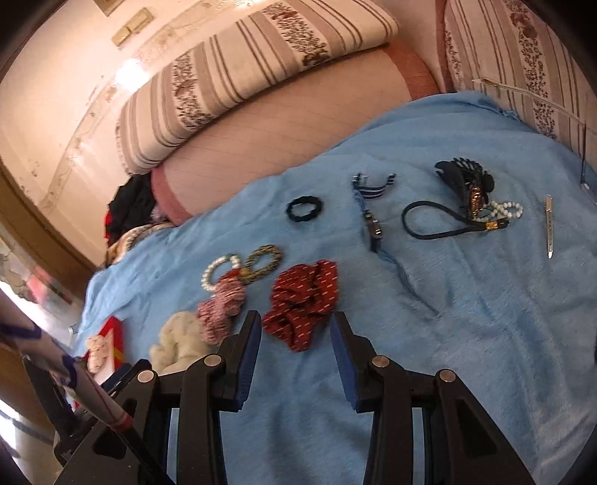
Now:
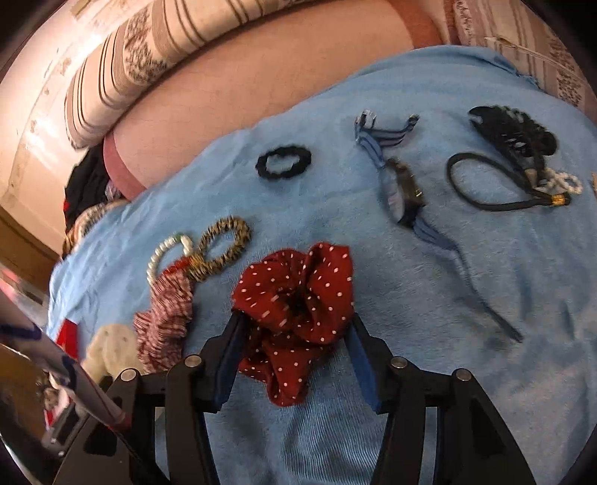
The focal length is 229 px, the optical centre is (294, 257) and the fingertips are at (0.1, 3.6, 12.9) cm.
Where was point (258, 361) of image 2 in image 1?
[282, 325]
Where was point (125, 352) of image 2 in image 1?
[190, 331]
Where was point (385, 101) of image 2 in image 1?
[379, 158]
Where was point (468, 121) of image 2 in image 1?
[435, 172]
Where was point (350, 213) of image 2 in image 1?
[344, 243]
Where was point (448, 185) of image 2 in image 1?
[402, 225]
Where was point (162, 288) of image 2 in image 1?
[221, 286]
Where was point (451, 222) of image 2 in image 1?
[400, 248]
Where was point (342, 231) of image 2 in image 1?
[337, 254]
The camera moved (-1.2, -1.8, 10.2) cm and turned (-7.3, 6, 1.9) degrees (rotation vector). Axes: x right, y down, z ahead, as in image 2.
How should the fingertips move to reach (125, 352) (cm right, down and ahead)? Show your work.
In image 1: (190, 331)
Lens distortion: too large to triangulate
Depth by eye ≈ 14.6 cm
Right of the camera ≈ -14.8 cm
Down from the camera ≈ 8.3 cm
Offset = (right, down, depth) - fingertips = (-14.8, 8.3, 14.6) - (0.1, 3.6, 12.9) = (-14.9, 4.7, 1.7) cm
Is that point where the fingertips would close? no
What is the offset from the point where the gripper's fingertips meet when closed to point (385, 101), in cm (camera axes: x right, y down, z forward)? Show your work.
In image 1: (379, 158)
Lens distortion: too large to triangulate
Depth by eye ≈ 20.2 cm
Right of the camera ≈ 10.4 cm
Down from the camera ≈ -17.9 cm
Offset = (right, down, depth) - fingertips = (10.4, -17.9, 20.2) - (0.1, 3.6, 12.9) = (10.3, -21.5, 7.3) cm
Is that point where the fingertips would close? no
